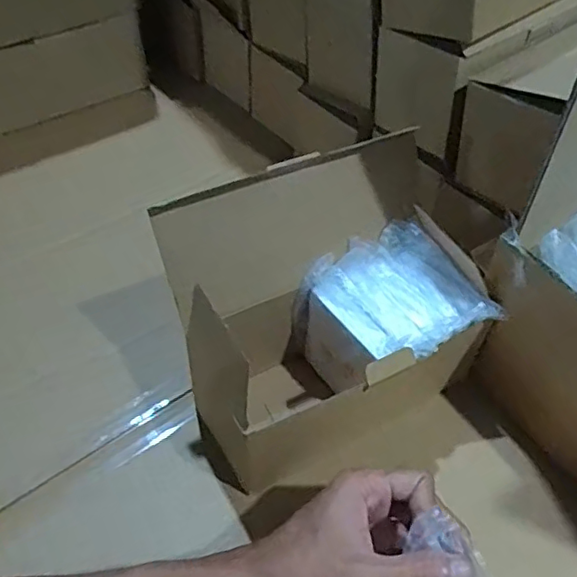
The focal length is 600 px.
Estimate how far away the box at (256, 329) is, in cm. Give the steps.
Endpoints: (190, 377), (483, 277)
Physical size ≈ 23.1 cm
Size in the image = √((483 - 190)² + (377 - 277)²) = 310 px
Depth = focal length · physical size / size in the image = 600 · 23.1 / 310 = 44.7 cm
